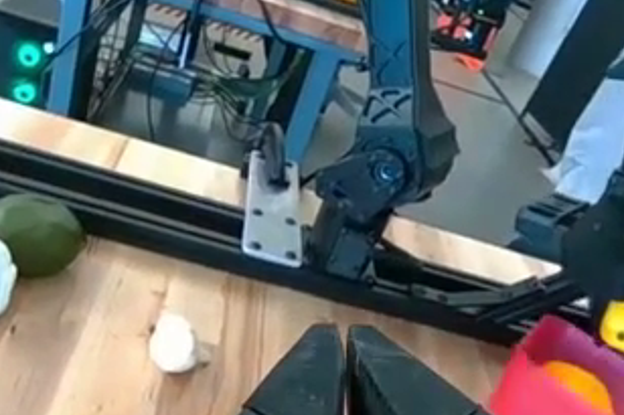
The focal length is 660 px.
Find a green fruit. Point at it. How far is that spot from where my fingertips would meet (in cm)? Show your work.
Where the fingertips would meet: pixel (348, 359), depth ≈ 11.0 cm
Green fruit: pixel (25, 219), depth ≈ 43.5 cm
Ahead = object depth - fingertip depth = 43.5 - 11.0 = 32.5 cm
Right of the fingertips ≈ -18.5 cm
Down from the fingertips ≈ -3.6 cm
Straight-line distance = √(ahead² + right² + down²) = √(32.5² + (-18.5)² + (-3.6)²) = 37.6 cm
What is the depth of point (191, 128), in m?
2.54
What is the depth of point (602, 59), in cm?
350.6
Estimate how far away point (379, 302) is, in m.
0.55
